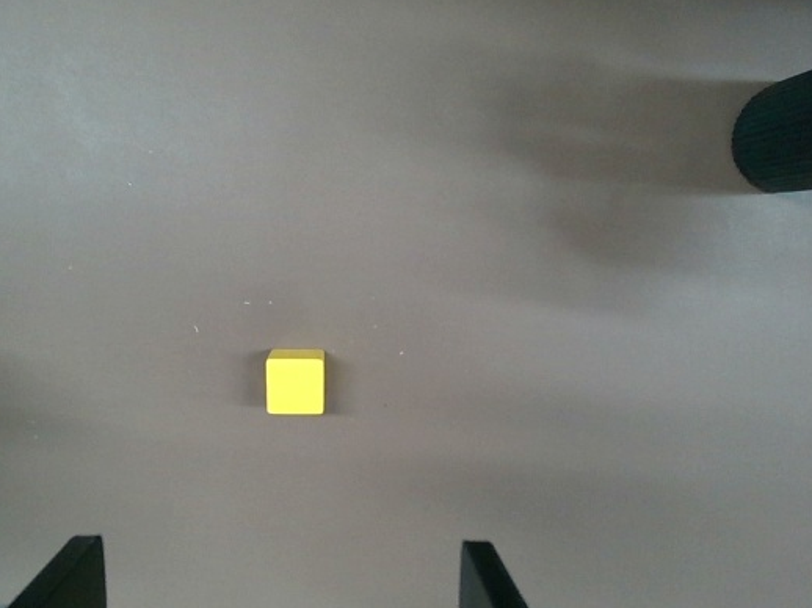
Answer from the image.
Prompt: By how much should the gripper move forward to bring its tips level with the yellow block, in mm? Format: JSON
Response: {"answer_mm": 358}

